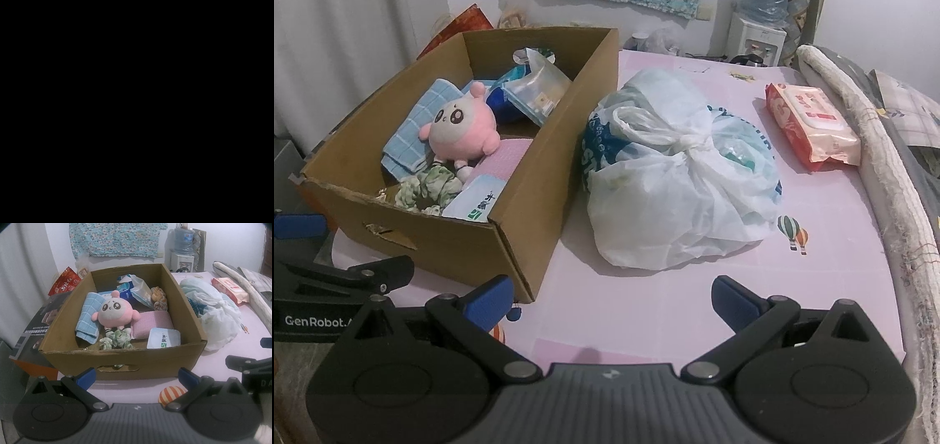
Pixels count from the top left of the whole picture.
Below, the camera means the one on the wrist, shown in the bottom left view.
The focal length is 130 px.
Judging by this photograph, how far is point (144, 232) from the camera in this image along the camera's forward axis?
123.1 cm

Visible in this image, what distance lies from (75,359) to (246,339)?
46.0cm

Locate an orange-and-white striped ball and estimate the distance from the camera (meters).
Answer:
(170, 394), 0.231 meters

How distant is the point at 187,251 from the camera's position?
1273 millimetres

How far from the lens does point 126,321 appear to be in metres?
0.32

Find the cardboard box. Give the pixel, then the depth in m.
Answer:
(119, 359), 0.186 m

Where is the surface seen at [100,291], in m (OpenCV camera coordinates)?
(-0.150, -0.197, 0.477)

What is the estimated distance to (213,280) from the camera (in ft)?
1.57

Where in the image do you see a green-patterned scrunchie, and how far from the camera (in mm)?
(117, 339), 274 mm

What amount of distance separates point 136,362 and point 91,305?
0.774 feet

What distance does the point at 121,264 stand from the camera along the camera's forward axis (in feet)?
5.13

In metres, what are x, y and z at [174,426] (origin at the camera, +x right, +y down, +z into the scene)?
(0.017, 0.039, 0.045)

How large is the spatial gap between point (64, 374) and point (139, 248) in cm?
176.3

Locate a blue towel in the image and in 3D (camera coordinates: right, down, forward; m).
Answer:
(89, 318), at (-0.129, -0.058, 0.327)

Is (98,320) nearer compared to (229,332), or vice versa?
(229,332)

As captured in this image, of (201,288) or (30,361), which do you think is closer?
(201,288)

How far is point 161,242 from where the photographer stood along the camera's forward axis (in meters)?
1.35

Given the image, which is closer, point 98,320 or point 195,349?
point 195,349

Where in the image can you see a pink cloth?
(152, 323)

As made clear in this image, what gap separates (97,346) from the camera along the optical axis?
28.1 centimetres

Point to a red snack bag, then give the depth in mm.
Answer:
[65,281], 1129 mm

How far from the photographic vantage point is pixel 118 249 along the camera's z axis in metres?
1.39

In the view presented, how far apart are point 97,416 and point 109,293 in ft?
1.48
